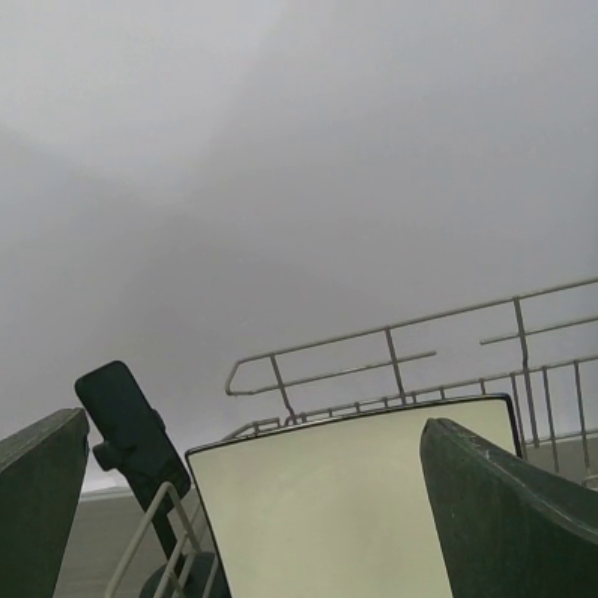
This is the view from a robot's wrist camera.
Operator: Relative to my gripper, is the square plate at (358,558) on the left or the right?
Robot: right
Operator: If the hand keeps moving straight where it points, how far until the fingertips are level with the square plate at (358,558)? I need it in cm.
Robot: 7.2 cm
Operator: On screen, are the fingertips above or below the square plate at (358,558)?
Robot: above
